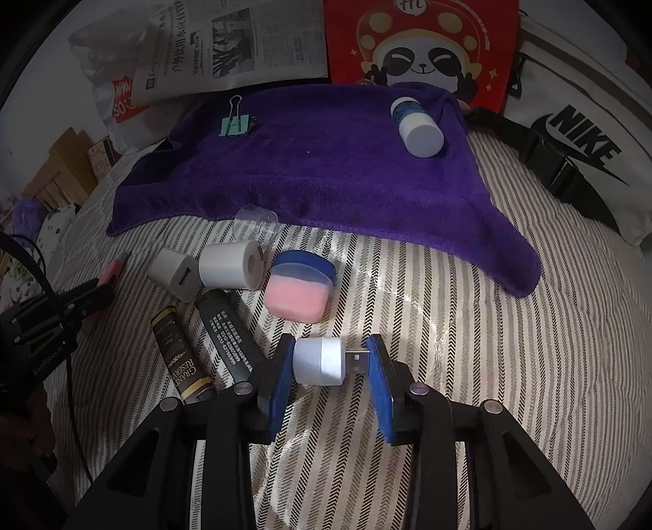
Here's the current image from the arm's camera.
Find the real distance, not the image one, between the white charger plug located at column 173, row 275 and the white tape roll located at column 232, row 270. 4.3 centimetres
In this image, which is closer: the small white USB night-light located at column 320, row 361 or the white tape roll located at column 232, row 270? the small white USB night-light
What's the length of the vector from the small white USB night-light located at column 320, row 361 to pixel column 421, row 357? 5.4 centimetres
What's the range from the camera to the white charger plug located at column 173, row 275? 13.1 centimetres
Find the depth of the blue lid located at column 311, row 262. 13.2 centimetres
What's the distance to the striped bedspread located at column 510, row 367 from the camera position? 10.8 centimetres
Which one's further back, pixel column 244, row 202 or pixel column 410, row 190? pixel column 244, row 202
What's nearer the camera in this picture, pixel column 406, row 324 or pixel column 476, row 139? pixel column 406, row 324
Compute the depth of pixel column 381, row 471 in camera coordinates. 9.1 centimetres
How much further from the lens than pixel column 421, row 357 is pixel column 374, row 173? 6.9 centimetres
